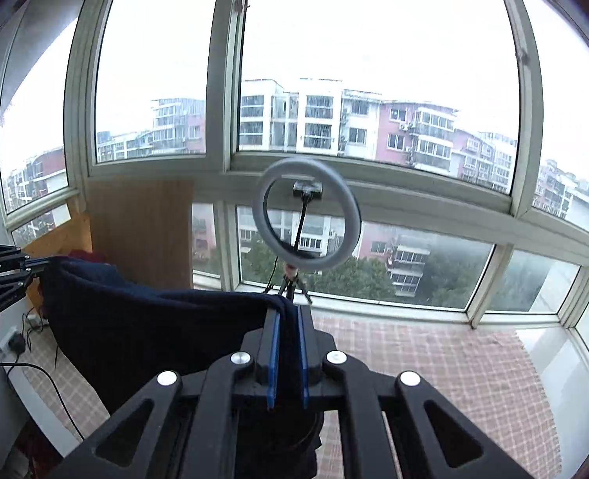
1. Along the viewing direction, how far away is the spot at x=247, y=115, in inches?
24.8 inches
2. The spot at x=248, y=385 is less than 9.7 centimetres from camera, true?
Yes
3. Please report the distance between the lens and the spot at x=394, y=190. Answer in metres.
0.599 metres
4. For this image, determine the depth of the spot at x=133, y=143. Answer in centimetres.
70.0 centimetres
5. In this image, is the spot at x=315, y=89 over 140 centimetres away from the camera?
No
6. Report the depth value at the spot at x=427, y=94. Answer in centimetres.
52.2 centimetres
